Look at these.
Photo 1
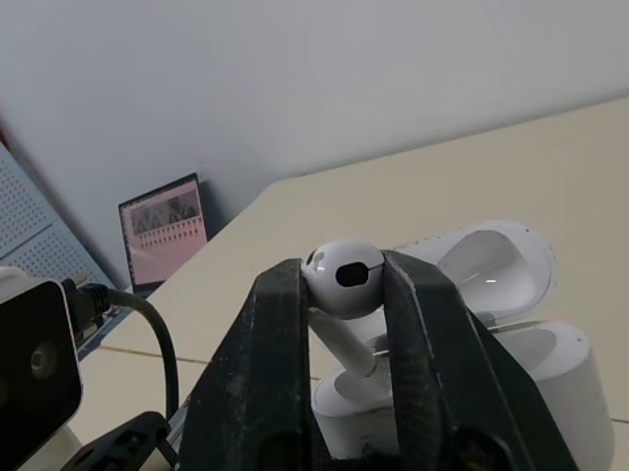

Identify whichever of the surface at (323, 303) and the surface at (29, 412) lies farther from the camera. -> The surface at (29, 412)
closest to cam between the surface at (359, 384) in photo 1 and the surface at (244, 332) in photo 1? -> The surface at (244, 332) in photo 1
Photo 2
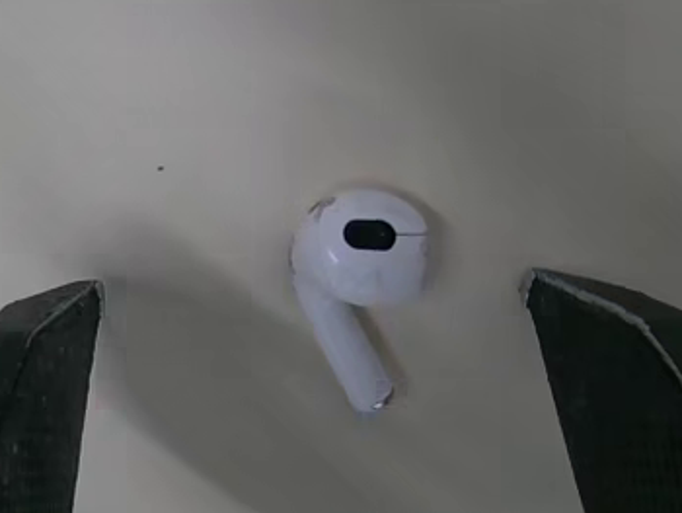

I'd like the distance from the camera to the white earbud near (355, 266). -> 9.8 cm
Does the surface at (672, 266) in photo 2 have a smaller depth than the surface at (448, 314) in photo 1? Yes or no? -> No
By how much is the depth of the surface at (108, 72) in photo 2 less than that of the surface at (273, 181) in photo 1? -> 82.2 cm
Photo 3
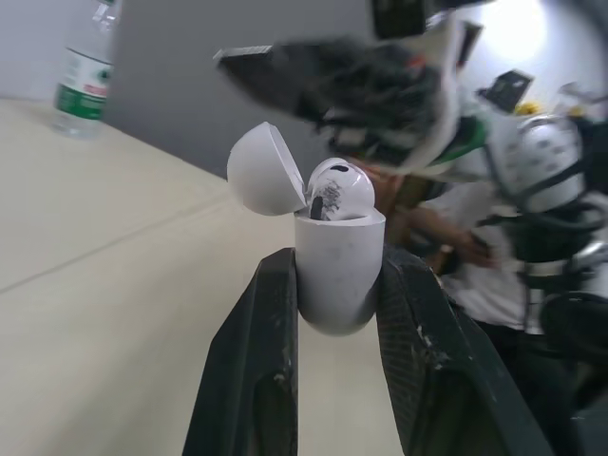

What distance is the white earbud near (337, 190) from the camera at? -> 8.0 cm
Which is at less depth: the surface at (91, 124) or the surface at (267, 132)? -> The surface at (267, 132)
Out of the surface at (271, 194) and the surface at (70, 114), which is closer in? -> The surface at (271, 194)
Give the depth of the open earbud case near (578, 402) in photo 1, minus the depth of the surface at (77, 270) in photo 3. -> -19.2 cm
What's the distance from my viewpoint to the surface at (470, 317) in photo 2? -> 10.7 cm
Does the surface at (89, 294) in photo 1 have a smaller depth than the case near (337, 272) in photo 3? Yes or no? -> No
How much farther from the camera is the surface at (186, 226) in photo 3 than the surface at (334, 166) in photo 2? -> 32.9 cm
